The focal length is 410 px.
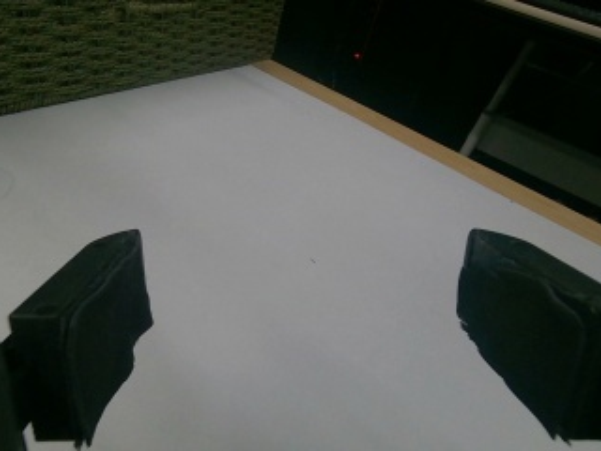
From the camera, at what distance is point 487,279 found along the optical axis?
8.8 centimetres

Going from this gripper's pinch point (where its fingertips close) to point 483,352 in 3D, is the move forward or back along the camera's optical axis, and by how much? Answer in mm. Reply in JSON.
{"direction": "back", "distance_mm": 23}

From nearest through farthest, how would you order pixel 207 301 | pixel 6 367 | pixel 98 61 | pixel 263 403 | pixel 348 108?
pixel 6 367
pixel 263 403
pixel 207 301
pixel 98 61
pixel 348 108

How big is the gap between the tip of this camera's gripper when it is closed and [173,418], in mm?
106

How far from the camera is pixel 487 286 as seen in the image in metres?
0.088

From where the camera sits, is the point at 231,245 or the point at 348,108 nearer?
the point at 231,245

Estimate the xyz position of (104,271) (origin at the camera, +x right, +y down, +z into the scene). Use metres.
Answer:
(-0.037, 0.009, 0.074)

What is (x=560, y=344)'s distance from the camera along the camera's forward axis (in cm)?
7.1

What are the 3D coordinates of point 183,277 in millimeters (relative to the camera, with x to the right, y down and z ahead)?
(-66, 29, 225)

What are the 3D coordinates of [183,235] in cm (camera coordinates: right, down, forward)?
(-7.4, 0.6, 25.0)

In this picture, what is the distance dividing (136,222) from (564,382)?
0.230 m

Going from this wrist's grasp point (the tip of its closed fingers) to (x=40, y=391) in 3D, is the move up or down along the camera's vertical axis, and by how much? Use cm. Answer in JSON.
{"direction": "down", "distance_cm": 2.0}

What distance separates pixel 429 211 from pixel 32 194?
29.5cm

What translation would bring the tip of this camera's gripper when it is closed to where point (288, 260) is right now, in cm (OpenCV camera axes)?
(-0.7, 1.6, 14.7)

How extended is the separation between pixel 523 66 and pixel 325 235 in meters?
1.500

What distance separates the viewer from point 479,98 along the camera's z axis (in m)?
1.557

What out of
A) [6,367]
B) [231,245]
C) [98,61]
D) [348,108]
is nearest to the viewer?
[6,367]

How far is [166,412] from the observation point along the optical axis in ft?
0.549

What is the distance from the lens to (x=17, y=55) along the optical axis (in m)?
0.284

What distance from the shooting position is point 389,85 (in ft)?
5.870

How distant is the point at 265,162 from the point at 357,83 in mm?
1678

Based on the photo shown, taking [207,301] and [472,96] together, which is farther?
[472,96]

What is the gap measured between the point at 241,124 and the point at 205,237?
164 millimetres

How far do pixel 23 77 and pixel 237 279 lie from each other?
0.235 meters

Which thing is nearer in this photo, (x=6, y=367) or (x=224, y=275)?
(x=6, y=367)

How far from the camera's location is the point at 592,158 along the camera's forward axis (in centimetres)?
150.5

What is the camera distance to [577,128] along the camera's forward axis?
1.486m
